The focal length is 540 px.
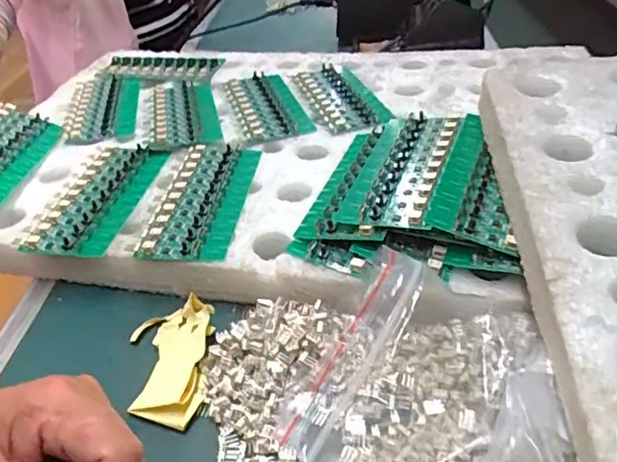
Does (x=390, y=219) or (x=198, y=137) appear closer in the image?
(x=390, y=219)

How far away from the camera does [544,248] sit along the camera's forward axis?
0.260 meters

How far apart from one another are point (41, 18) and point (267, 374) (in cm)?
81.8

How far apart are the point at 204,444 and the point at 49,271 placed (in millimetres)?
188

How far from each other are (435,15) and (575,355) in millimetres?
522

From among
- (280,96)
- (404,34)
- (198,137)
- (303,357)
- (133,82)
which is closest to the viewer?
(303,357)

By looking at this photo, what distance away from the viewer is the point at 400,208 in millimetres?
332

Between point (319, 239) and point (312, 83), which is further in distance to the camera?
point (312, 83)

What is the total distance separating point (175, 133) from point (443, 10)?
1.173ft

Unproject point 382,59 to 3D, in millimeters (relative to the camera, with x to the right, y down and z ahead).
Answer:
(82, -189, 591)

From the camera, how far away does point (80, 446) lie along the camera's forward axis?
8.62 inches

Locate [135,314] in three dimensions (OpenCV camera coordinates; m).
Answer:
(-0.117, 0.056, 0.362)

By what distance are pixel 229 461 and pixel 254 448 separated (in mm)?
14

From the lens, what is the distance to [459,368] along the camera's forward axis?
0.287m

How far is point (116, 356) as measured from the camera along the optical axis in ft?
1.115

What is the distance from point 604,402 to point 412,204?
157 millimetres

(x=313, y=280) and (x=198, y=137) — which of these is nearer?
(x=313, y=280)

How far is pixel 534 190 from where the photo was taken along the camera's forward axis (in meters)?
0.286

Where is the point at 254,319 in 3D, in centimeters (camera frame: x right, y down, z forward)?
(-3.3, 5.5, 33.2)

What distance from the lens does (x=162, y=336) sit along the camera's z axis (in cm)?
33.8

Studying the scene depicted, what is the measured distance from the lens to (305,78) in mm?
552

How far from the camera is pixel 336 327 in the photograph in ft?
1.082

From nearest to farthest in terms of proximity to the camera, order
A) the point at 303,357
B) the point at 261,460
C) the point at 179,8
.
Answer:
1. the point at 261,460
2. the point at 303,357
3. the point at 179,8
